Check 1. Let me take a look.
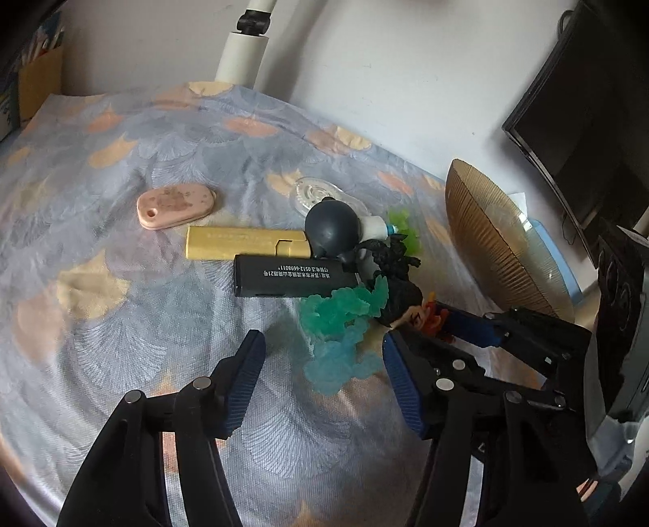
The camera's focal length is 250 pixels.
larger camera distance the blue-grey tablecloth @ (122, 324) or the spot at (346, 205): the spot at (346, 205)
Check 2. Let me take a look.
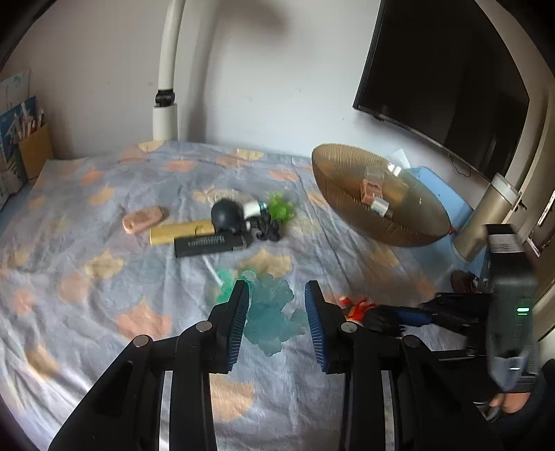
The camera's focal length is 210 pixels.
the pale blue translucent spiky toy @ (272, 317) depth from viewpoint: 12.1 cm
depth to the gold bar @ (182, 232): 23.1 cm
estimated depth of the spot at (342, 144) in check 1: 28.8 cm
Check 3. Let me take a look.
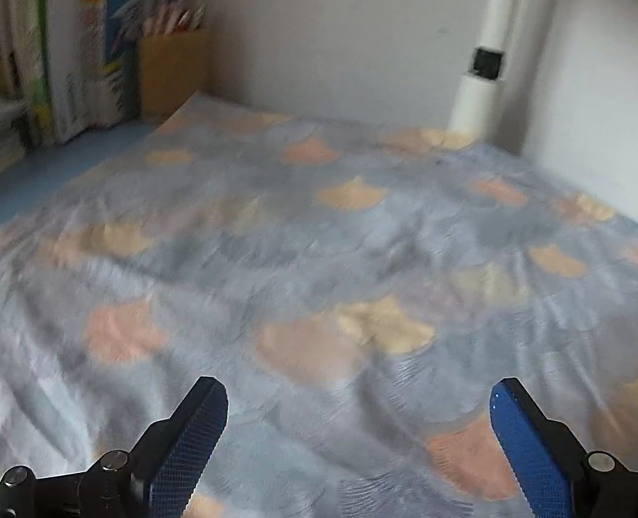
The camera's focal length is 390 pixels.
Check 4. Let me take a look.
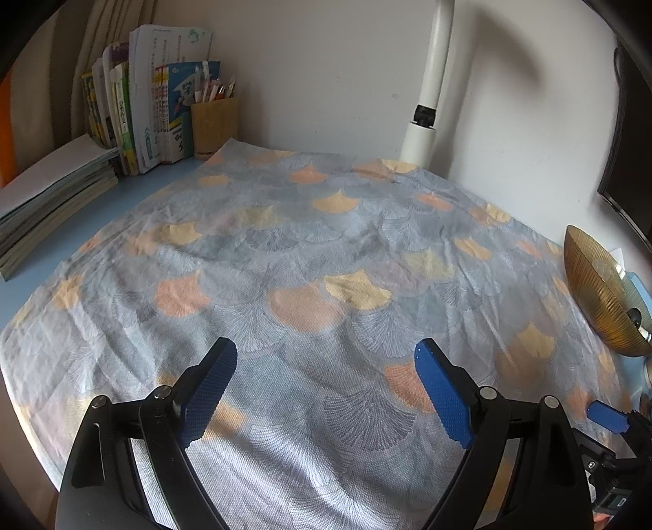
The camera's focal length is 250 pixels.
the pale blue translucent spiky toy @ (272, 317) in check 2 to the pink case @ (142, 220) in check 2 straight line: 20.9 cm
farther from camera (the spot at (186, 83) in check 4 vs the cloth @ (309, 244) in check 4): the spot at (186, 83) in check 4
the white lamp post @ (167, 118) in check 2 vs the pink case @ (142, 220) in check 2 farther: the white lamp post
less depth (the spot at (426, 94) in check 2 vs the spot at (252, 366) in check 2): the spot at (252, 366) in check 2
